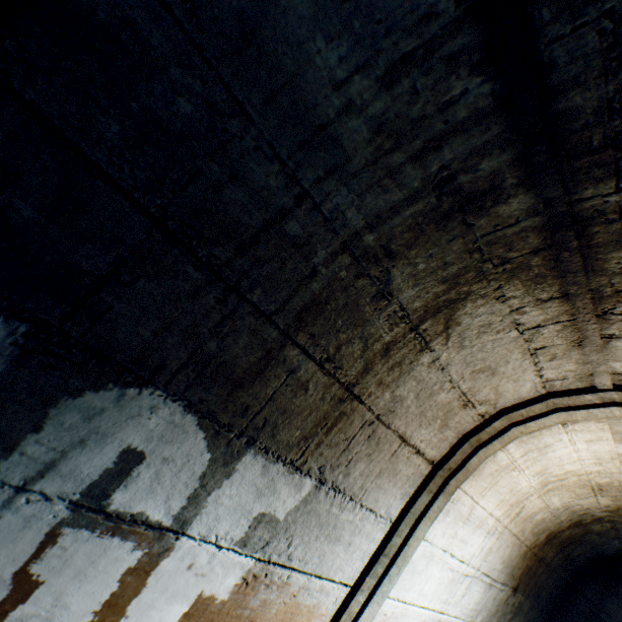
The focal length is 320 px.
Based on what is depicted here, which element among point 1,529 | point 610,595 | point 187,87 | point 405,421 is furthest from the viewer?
point 610,595

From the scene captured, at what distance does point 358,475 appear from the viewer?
4.45ft

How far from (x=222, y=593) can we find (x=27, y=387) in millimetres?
959

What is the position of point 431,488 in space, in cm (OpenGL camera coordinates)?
(59, -87, -159)

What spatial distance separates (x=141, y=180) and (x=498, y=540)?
2.95 meters

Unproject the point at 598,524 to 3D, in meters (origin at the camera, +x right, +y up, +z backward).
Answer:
(2.39, -1.78, -2.72)

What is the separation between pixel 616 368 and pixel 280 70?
5.21 ft

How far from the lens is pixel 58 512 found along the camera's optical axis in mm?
803

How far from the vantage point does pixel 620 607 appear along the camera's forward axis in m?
3.20

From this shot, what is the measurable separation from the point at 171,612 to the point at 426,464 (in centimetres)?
116

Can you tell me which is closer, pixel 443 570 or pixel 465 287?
pixel 465 287

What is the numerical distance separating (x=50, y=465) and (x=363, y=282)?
3.11ft

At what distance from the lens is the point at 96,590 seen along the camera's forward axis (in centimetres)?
90

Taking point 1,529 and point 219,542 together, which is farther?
point 219,542

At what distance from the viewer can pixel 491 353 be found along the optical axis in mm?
1317

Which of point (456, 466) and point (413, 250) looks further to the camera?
point (456, 466)

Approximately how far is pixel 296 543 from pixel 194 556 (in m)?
0.40

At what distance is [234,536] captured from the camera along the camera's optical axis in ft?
3.60

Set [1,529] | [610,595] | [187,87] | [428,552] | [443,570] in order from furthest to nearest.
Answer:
1. [610,595]
2. [443,570]
3. [428,552]
4. [1,529]
5. [187,87]

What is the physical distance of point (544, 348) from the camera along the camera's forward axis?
1286 millimetres

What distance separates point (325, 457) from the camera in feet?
4.05

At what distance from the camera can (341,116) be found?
76cm

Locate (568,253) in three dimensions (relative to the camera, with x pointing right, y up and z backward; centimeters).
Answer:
(75, 17, -94)
